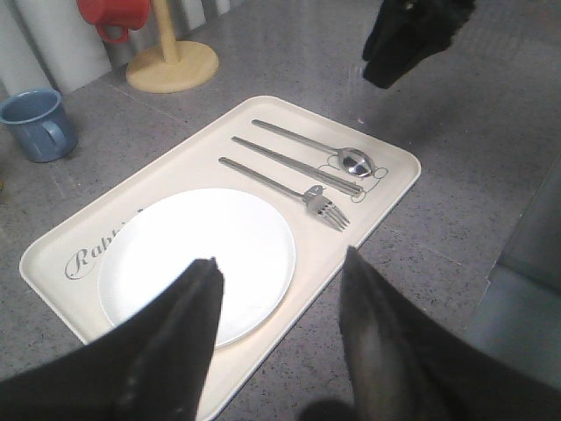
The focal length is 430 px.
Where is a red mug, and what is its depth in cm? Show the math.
Location: (127, 15)
Endpoints: (86, 21), (145, 21)
Span in pixels = 145 - 86 = 59 px
Real span ≈ 7.7 cm
Depth = focal length · real span / span in pixels = 430 · 7.7 / 59 = 56.1 cm
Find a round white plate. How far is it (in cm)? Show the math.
Location: (229, 225)
Endpoints: (111, 244), (289, 281)
Span in pixels = √((289 - 111)² + (281 - 244)²) = 182 px
Real span ≈ 17.9 cm
Depth = focal length · real span / span in pixels = 430 · 17.9 / 182 = 42.3 cm
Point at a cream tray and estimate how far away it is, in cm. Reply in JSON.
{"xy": [59, 265], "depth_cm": 43.2}
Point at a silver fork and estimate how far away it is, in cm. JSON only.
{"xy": [320, 206], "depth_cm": 46.5}
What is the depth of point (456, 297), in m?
0.386
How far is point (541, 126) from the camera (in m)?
0.547
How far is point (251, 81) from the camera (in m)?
0.669
